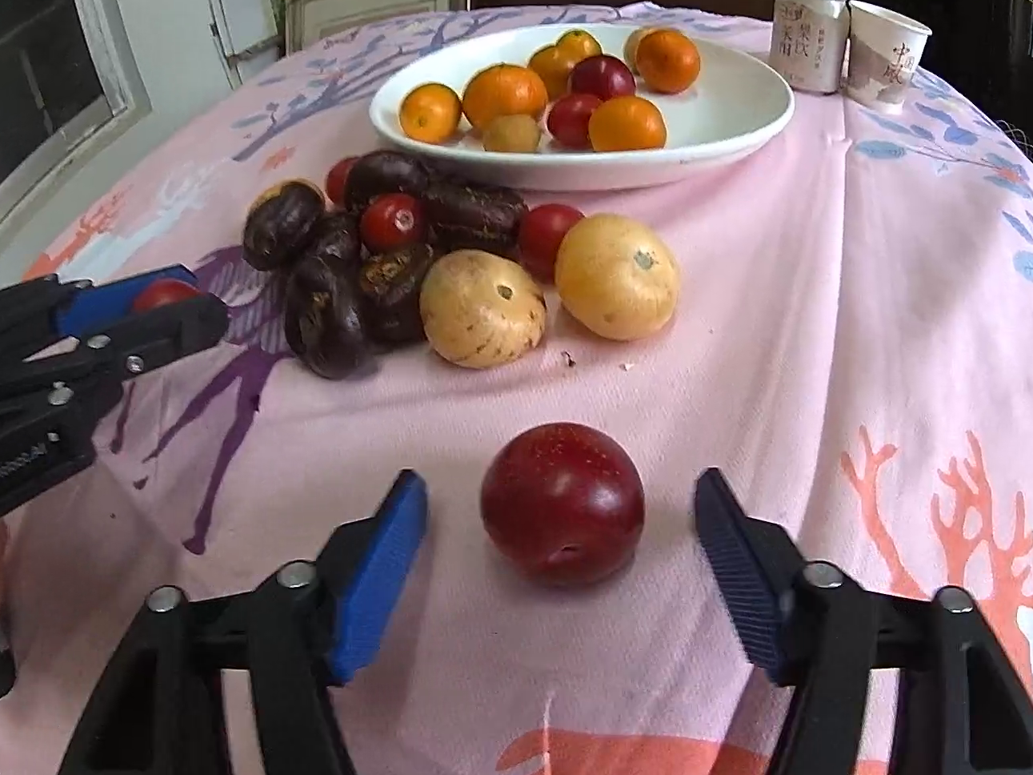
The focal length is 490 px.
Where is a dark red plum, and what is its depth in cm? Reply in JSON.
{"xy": [564, 515], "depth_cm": 9.9}
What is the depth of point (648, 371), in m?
0.161
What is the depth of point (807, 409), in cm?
14.2
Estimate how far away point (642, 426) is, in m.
0.147
